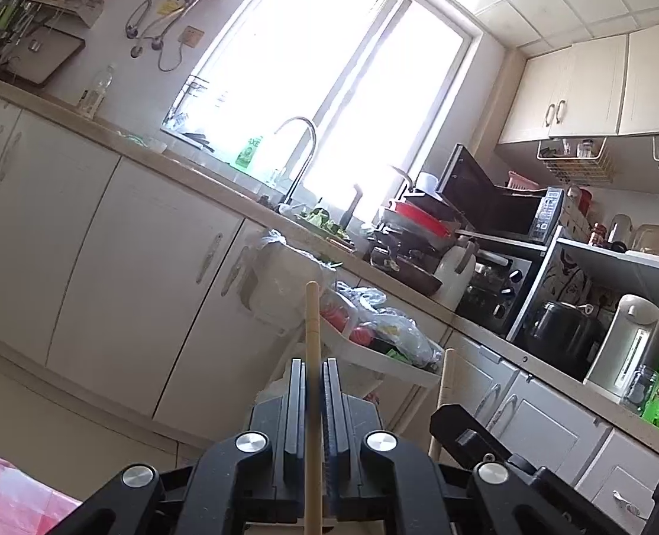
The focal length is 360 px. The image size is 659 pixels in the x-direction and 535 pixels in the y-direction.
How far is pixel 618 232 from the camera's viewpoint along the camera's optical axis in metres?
1.126

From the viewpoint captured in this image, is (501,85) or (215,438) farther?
(501,85)

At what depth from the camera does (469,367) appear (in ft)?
3.315

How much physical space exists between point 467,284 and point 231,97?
48.58 inches

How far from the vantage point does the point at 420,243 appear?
1344 mm

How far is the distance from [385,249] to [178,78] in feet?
3.501

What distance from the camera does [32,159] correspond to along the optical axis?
2.307ft

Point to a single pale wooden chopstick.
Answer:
(313, 397)

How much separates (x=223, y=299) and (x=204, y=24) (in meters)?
1.181

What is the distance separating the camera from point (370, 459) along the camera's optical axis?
0.250 feet

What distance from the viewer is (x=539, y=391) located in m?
0.761

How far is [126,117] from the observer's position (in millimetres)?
1196

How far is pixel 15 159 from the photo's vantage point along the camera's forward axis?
2.239 ft

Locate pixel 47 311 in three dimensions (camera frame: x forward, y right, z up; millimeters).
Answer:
(793, -791, -118)

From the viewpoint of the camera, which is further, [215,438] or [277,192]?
[277,192]

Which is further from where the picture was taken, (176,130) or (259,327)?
(176,130)

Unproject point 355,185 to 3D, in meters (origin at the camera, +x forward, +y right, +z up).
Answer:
(1.452, 0.106, 0.331)

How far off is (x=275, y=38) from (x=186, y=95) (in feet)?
1.635
